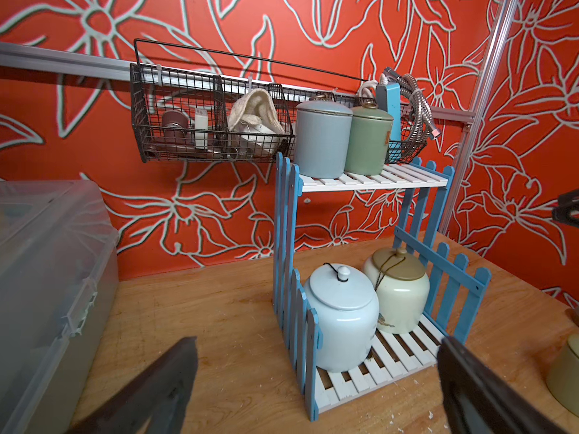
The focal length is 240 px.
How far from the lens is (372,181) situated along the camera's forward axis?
350 mm

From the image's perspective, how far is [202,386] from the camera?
0.368 metres

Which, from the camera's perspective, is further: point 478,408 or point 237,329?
point 237,329

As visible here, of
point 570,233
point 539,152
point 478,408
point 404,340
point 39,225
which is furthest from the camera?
point 539,152

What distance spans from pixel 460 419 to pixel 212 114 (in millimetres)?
531

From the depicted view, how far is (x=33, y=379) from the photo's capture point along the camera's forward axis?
258 mm

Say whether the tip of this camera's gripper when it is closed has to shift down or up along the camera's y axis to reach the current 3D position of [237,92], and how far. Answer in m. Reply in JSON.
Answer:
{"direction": "up", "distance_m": 0.280}

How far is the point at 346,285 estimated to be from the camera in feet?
1.147

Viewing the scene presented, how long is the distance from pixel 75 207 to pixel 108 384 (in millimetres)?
236

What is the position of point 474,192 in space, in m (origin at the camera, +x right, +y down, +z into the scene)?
(0.657, -0.081, 0.794)

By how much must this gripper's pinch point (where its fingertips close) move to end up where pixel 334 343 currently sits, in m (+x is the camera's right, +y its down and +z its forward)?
(0.053, 0.114, 0.237)

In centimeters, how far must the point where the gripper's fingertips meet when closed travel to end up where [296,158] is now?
26.7

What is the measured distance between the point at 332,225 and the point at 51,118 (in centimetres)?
62.0

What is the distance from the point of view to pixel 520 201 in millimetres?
669

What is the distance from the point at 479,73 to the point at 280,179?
2.703 feet

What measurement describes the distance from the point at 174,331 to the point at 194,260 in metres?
0.198

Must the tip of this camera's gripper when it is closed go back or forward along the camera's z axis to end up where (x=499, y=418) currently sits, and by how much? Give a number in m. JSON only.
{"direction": "back", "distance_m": 0.040}

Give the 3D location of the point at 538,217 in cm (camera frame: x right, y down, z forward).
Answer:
(72.1, 0.3, 63.2)

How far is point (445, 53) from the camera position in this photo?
2.154 ft

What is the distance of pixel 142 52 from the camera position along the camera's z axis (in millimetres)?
438

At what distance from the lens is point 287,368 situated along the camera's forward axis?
391mm

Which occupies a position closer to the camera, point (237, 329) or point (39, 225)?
point (39, 225)

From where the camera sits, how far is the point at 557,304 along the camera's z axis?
1.722 ft

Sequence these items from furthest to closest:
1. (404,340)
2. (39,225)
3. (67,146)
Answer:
(67,146) → (404,340) → (39,225)

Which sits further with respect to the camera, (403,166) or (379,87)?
(379,87)

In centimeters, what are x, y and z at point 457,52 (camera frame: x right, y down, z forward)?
(50.5, -46.5, 66.9)

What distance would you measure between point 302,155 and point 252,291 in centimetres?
32.9
